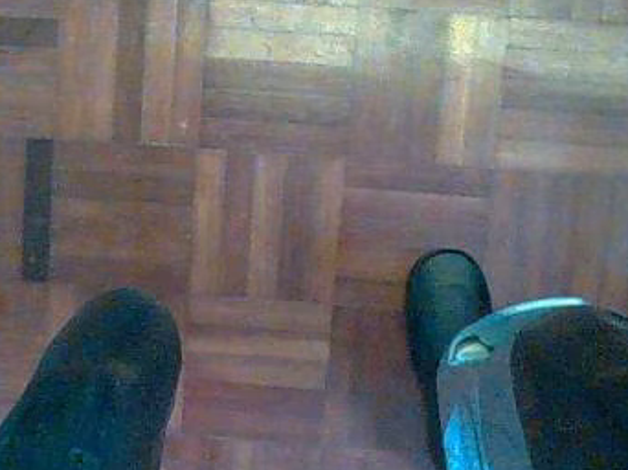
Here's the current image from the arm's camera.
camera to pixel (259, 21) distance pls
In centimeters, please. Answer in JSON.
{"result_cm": 65.4}
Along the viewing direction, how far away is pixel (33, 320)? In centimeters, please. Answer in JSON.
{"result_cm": 67.5}
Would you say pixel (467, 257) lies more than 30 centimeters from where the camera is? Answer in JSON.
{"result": true}
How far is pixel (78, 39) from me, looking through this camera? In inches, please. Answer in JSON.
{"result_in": 26.0}
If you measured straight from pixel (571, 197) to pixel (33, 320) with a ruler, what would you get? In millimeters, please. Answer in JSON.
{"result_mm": 493}
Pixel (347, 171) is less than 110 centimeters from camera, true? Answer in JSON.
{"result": true}
